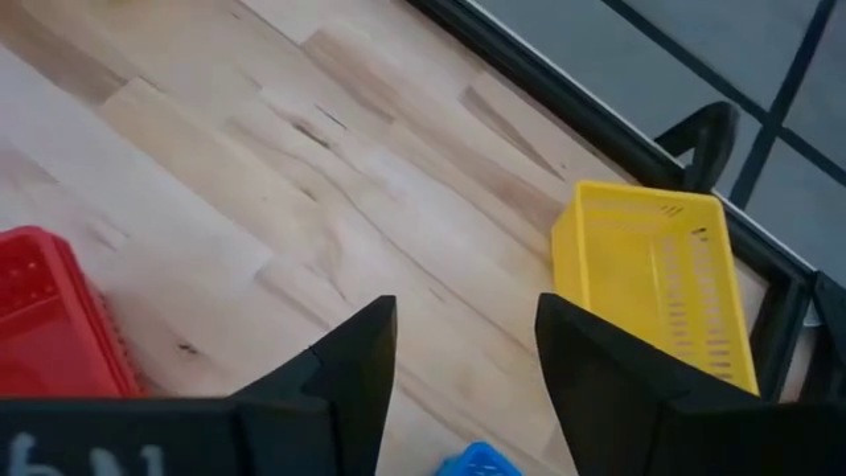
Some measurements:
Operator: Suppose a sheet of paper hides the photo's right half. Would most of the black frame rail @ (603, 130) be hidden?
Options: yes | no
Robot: yes
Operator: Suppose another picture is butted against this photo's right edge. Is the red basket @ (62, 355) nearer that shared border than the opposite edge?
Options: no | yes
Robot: no
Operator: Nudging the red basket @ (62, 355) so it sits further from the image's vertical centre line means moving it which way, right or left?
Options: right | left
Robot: left
